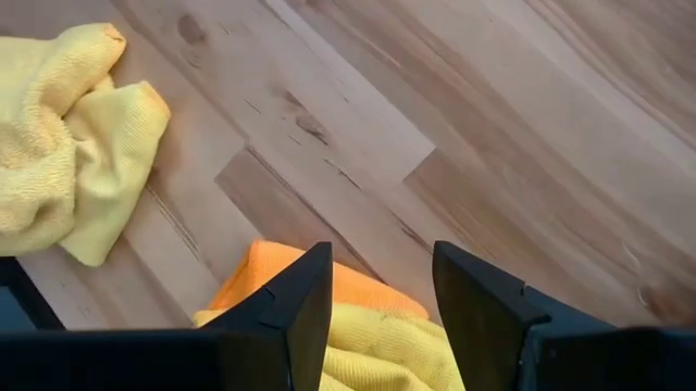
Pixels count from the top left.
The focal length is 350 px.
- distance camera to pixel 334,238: 24.9 cm
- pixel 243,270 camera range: 25.5 cm
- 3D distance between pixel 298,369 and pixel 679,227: 24.8 cm
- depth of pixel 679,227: 20.7 cm
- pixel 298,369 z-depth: 6.5 cm
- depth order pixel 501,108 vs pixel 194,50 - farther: pixel 194,50
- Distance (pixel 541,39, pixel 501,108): 5.0 cm
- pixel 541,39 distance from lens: 22.5 cm
